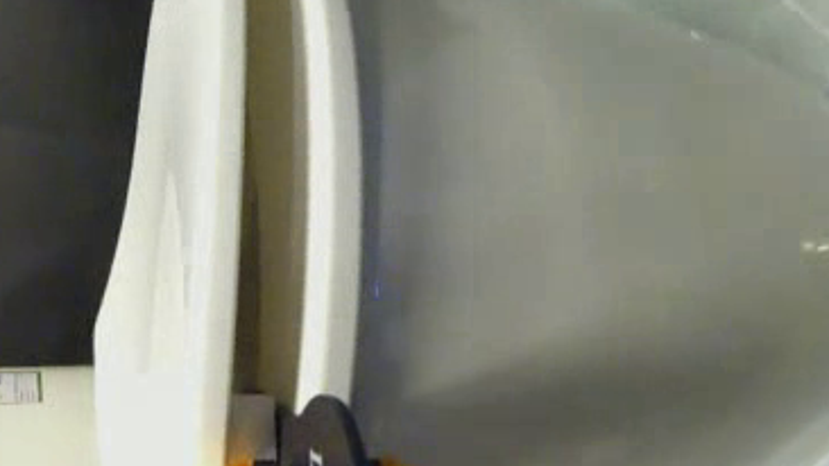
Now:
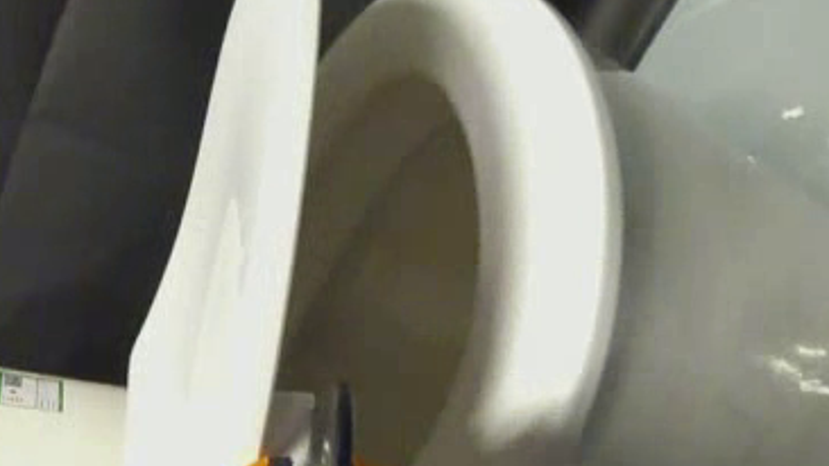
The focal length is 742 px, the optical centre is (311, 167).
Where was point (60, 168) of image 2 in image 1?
[5, 161]
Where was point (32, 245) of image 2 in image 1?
[2, 240]
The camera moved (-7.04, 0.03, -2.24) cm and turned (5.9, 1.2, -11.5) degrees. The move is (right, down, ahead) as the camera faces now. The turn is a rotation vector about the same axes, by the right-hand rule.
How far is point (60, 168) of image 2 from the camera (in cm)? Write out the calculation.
In image 1: (5, 161)
Lens distortion: too large to triangulate
Depth ~ 73.9 cm
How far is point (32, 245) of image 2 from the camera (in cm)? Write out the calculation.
In image 1: (2, 240)
Lens distortion: too large to triangulate
Depth ~ 77.5 cm
